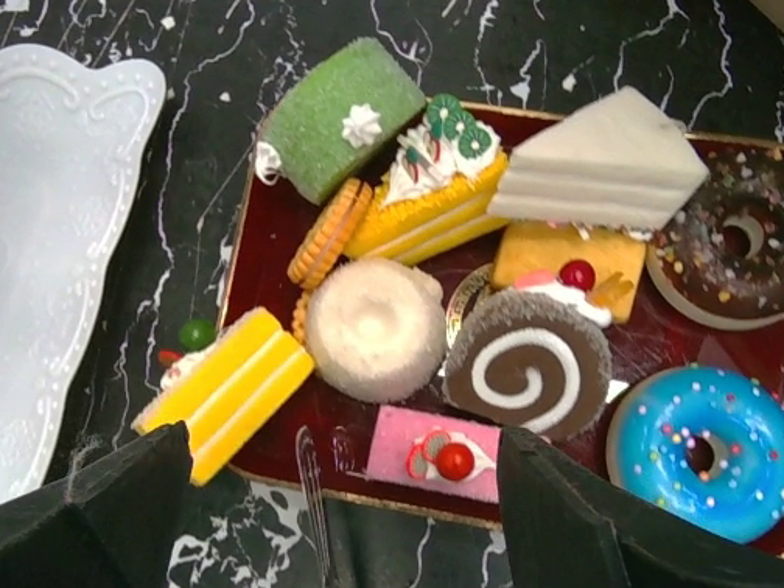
If you covered the half of the photo that doesn't show the blue donut near (694, 405), which half would stay visible, left or right? Right
If someone accidentally deleted half the image and the part of the red tray near (781, 353) survived, which half went, left or right? Left
Which side of the frame should the arm head for if it wants to avoid the blue donut near (694, 405): left or right? Left
